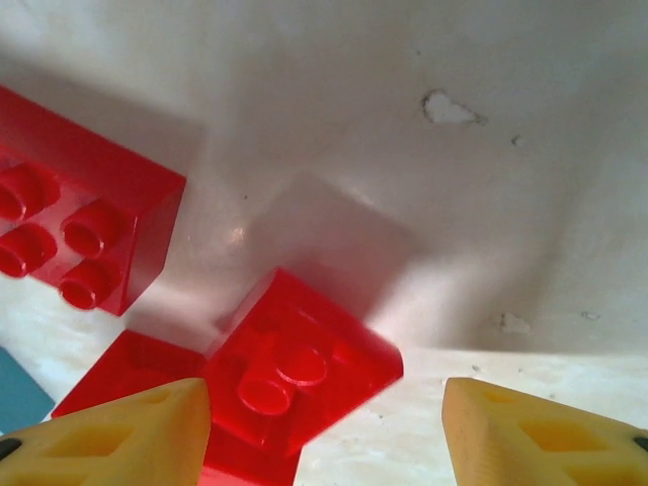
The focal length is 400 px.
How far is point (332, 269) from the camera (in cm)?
9.7
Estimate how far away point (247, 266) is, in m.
0.102
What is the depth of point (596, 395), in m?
0.102
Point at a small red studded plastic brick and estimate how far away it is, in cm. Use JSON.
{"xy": [88, 208], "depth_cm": 7.7}
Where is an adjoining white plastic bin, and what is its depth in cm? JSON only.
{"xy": [435, 157], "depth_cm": 7.8}
